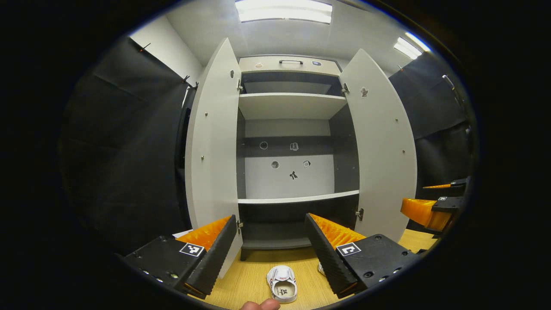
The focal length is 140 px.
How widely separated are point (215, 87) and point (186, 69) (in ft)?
5.537

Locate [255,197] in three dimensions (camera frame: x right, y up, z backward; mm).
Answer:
(-95, -244, -678)

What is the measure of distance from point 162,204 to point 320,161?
98.9 cm

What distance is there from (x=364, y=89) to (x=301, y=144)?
442 millimetres

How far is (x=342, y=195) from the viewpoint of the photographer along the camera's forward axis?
0.394 metres

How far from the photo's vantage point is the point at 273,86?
0.635 metres

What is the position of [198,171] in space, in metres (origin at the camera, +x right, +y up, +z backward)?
(-0.132, -0.029, -0.212)

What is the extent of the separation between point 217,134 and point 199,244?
10.79 inches

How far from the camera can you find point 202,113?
0.742ft

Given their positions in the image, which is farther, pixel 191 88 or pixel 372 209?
pixel 191 88

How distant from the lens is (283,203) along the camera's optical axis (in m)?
0.382

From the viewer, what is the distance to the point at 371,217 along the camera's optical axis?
12.19 inches

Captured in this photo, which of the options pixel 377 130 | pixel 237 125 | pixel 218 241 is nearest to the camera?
pixel 218 241

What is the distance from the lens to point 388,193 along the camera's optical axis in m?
0.260

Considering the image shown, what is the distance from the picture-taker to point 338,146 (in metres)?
0.610

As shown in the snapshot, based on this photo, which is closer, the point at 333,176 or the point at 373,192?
the point at 373,192

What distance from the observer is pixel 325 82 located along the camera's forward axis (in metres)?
0.578

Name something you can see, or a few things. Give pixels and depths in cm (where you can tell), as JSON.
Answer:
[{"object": "wood-grain worktop", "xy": [250, 275]}, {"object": "tall grey shoe cabinet", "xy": [292, 147], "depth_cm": 70.0}]
